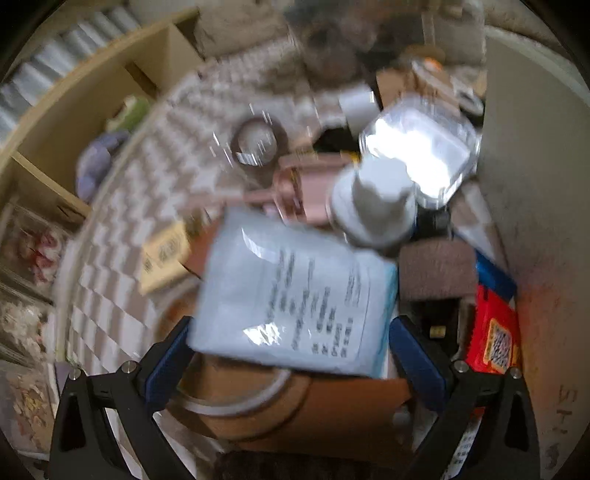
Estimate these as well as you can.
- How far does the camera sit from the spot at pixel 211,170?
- 239 mm
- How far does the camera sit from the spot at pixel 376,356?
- 95 mm
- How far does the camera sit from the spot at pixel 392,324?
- 103 mm
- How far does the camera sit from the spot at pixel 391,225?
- 108 mm
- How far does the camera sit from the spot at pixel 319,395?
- 98 mm
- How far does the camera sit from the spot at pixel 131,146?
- 392 mm
